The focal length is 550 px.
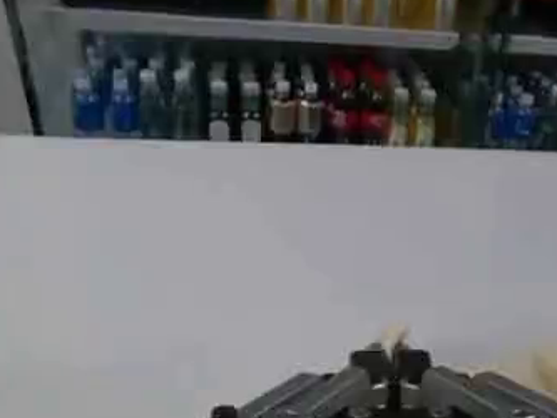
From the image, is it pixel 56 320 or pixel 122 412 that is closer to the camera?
pixel 122 412

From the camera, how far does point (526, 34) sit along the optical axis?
4.071 ft

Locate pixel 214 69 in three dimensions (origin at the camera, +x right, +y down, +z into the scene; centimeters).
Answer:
(-14.6, -33.5, 136.8)

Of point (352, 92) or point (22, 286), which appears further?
point (352, 92)

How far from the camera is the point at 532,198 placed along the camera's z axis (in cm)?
48.8

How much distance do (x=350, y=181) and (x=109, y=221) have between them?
0.204 metres

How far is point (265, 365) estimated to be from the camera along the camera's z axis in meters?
0.317

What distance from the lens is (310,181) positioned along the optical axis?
19.53 inches

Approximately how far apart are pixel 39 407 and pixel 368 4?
1.131 meters

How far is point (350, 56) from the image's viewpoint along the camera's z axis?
140.1 cm

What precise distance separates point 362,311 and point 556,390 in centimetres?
12.8

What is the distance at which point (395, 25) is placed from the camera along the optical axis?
4.095ft

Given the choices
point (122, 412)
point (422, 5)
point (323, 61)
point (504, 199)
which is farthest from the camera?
point (323, 61)

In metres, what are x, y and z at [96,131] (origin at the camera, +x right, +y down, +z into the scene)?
(-0.405, -0.175, 1.322)

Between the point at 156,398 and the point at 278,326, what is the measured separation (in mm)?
83

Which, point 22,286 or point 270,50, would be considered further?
point 270,50

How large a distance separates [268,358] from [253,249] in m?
0.105

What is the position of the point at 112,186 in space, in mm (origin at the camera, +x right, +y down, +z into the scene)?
(-134, -18, 480)

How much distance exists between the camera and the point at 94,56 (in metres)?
1.410

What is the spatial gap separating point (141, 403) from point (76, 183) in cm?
24.1

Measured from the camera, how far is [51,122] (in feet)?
4.155

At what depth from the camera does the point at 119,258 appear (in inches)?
15.70

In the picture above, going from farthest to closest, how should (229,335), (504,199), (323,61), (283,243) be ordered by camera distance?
1. (323,61)
2. (504,199)
3. (283,243)
4. (229,335)
